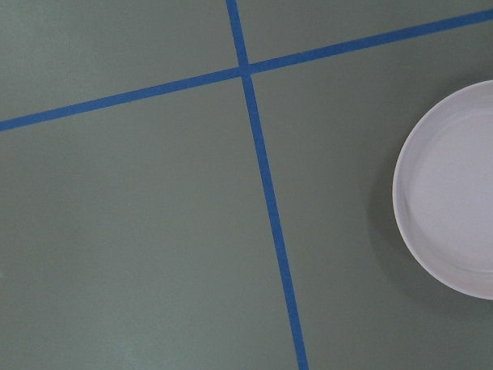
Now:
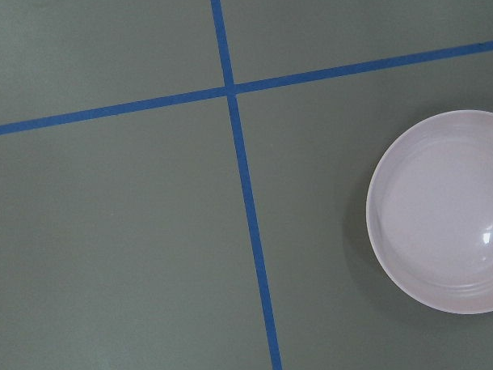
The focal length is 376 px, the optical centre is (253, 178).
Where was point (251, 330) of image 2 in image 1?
[274, 318]
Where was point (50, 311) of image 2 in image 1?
[74, 301]
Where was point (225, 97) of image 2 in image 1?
[239, 78]
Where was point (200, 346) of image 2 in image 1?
[223, 335]
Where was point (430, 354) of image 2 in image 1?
[464, 341]
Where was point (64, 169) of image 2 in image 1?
[80, 160]
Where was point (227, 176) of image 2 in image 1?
[244, 160]
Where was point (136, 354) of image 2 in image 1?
[160, 342]
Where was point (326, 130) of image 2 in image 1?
[348, 109]
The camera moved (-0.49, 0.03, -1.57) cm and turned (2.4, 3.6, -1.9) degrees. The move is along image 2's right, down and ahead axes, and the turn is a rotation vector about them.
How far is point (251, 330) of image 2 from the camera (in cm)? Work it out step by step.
In image 1: (274, 318)
Lens distortion: small
Corrected for the turn = (274, 318) rotated by (-2.4, -3.6, 1.9) degrees = (246, 336)
Shift in y = 336 - 330 = 6 px, too small to triangulate
Depth by eye ≈ 39.6 cm
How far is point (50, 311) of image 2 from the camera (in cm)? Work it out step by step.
In image 1: (74, 301)
Lens distortion: small
Corrected for the turn = (74, 301) rotated by (-2.4, -3.6, 1.9) degrees = (37, 316)
Shift in x = 37 - 50 = -13 px
Pixels from centre = 37 - 253 = -216 px
Depth = (focal length × move right - pixels from centre × move ahead) / shift = (376 × (-0.49) - (-216) × (-1.57)) / (-13) = (-184.24 - 339.12) / (-13) = -523.36 / (-13) = 40.3 cm
